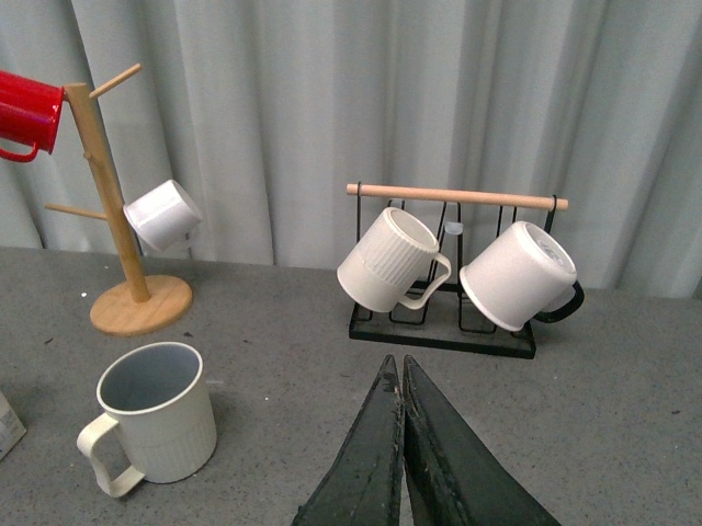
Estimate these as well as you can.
(1) Estimate how far the spot at pixel column 510, row 469 lies from the spot at pixel column 442, row 361 in the physical scene. (in cm) Reply in plain English.
Solution: That's roughly 14.8 cm.
(2) Estimate how far the spot at pixel column 572, row 390 lies from the spot at pixel column 606, row 70 in the physical scene. (in cm) Reply in plain English.
Solution: That's roughly 40.0 cm.
(3) Estimate how far the spot at pixel column 541, row 438 lies from the spot at pixel column 169, row 317 in the physical scene. (in cm) Reply in plain English.
Solution: That's roughly 46.1 cm.
(4) I'm trying to figure out if the spot at pixel column 541, row 438 or the spot at pixel column 169, row 317 is closer to the camera. Which? Reply in plain English.
Solution: That's the spot at pixel column 541, row 438.
(5) Tell me the distance from the viewpoint to the spot at pixel column 606, row 70. (in cm) Reply in plain English.
Solution: Depth: 54.7 cm.
(6) Determine whether the spot at pixel column 442, row 361 is located at a distance greater than 30 cm from the camera. True or false?
Solution: true
